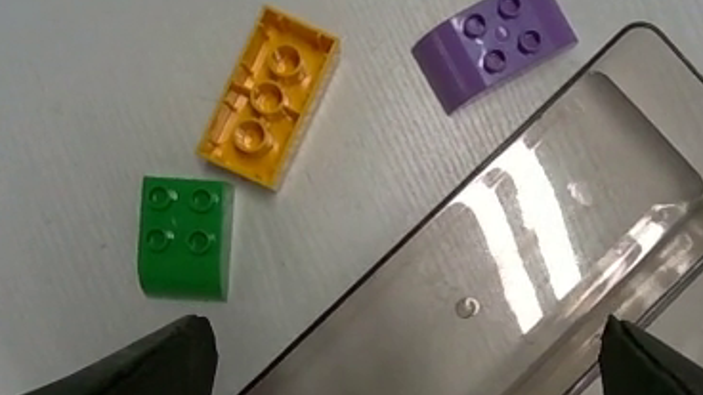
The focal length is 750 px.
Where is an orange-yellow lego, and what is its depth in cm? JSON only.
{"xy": [287, 62], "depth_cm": 29.8}
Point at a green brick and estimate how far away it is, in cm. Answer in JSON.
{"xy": [184, 212], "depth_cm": 28.7}
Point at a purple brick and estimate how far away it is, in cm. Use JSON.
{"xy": [516, 27], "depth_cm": 29.6}
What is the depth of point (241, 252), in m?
0.307
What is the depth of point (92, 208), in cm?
30.2
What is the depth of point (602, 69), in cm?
31.7
